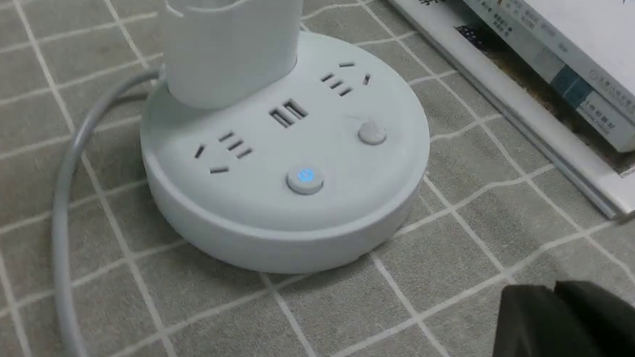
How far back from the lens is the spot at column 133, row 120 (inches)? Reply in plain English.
In camera coordinates, the spot at column 133, row 120 has a depth of 12.8 inches.
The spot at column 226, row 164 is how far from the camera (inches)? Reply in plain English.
The camera sees the spot at column 226, row 164 at a depth of 10.8 inches.
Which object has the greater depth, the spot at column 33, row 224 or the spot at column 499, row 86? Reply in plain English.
Ranking the spot at column 33, row 224 and the spot at column 499, row 86 by depth, the farther comes out as the spot at column 499, row 86.
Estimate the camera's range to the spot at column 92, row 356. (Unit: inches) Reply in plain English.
Seen from the camera, the spot at column 92, row 356 lies at a depth of 9.8 inches.
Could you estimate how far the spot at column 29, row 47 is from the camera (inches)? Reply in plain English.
The estimated depth of the spot at column 29, row 47 from the camera is 13.8 inches.
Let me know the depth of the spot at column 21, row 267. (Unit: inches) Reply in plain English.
The camera depth at the spot at column 21, row 267 is 10.7 inches.
